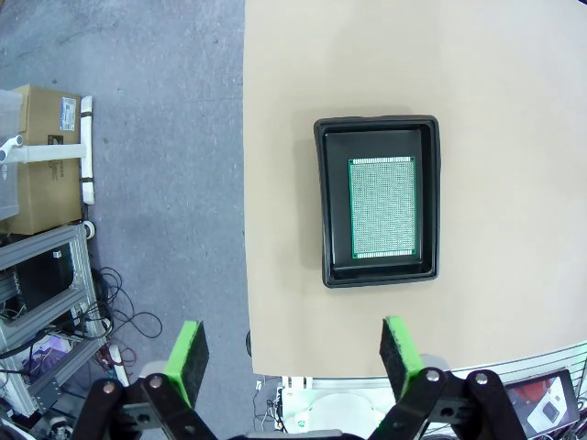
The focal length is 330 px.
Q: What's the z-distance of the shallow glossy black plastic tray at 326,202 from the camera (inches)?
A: 14 inches.
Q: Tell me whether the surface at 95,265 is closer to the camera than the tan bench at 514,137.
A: No.
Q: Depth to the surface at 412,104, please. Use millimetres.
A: 356 millimetres.
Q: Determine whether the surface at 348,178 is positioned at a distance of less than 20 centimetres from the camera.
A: No.
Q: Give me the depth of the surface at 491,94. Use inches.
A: 14 inches.
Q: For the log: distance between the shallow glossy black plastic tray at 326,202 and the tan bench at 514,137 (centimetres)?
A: 27 centimetres.
